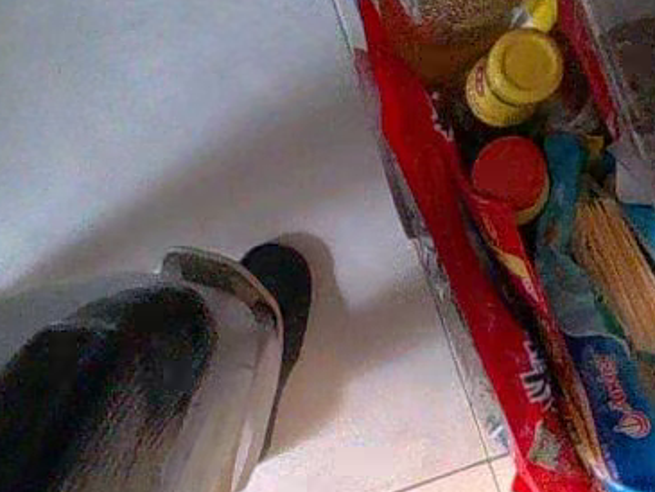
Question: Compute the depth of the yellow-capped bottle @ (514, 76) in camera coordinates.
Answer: Roughly 14.3 in.

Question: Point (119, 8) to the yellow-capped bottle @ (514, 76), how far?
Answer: Roughly 15.3 in.

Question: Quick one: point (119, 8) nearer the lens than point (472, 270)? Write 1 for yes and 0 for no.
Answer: 0

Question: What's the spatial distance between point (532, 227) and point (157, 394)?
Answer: Roughly 14.3 in.

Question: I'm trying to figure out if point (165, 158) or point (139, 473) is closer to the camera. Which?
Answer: Point (139, 473).

